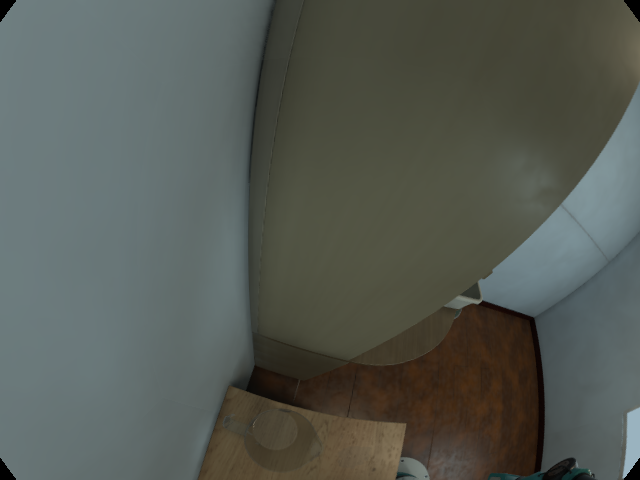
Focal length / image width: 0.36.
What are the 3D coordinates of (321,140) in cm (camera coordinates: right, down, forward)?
(0.1, -7.2, 15.8)

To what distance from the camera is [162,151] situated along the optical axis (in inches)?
3.06

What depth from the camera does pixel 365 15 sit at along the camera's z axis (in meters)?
0.087

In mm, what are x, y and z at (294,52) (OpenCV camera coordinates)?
(-16, -118, 113)

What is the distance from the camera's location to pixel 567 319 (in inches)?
51.18

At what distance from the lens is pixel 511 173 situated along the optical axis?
5.16 inches

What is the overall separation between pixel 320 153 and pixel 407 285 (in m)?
0.184

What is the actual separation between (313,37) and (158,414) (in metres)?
0.291

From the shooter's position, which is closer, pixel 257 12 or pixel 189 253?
pixel 257 12

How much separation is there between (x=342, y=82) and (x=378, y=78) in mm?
23

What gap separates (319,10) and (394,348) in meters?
0.737

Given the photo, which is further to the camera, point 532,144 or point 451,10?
point 532,144

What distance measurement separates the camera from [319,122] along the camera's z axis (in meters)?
0.148

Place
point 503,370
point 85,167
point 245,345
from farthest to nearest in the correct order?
point 503,370
point 245,345
point 85,167

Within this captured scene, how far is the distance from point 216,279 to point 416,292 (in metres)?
0.229

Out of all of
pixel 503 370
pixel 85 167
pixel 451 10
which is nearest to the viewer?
pixel 85 167

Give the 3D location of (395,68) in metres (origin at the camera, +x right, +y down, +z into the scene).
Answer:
(0.045, -0.103, 0.108)

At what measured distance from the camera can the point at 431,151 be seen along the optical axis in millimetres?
142

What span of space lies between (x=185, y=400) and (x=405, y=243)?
28.1 cm

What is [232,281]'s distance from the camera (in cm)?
26.1

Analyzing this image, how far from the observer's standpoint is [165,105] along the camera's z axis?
0.218 ft

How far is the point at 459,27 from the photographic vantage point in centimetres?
7.6
